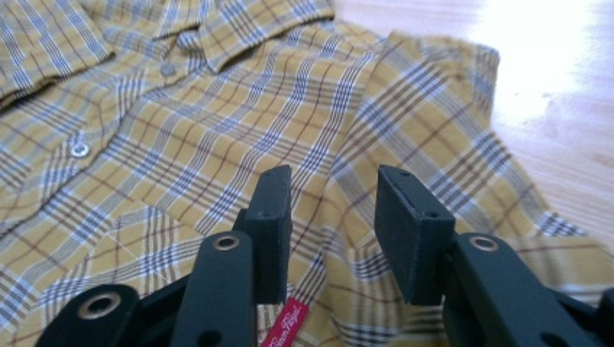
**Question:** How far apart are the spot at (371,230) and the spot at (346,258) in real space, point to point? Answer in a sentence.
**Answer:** The segment joining the spot at (371,230) and the spot at (346,258) has a length of 1.7cm.

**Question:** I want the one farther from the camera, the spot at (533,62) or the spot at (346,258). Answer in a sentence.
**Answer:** Comparing the spot at (533,62) with the spot at (346,258), the object at greater depth is the spot at (533,62).

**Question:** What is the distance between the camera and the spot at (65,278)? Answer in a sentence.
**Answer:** The spot at (65,278) has a depth from the camera of 15.9cm.

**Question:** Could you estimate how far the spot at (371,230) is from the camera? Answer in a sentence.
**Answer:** In this image, the depth of the spot at (371,230) is roughly 14.5cm.

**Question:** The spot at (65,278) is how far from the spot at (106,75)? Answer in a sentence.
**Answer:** The distance of the spot at (106,75) from the spot at (65,278) is about 16.8cm.

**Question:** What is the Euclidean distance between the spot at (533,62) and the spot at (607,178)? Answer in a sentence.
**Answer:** The distance of the spot at (533,62) from the spot at (607,178) is about 9.3cm.

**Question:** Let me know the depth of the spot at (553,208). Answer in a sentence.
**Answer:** The estimated depth of the spot at (553,208) from the camera is 15.0cm.

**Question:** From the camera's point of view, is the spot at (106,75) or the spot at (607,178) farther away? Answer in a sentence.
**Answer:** Of the spot at (607,178) and the spot at (106,75), the camera is farther from the spot at (106,75).

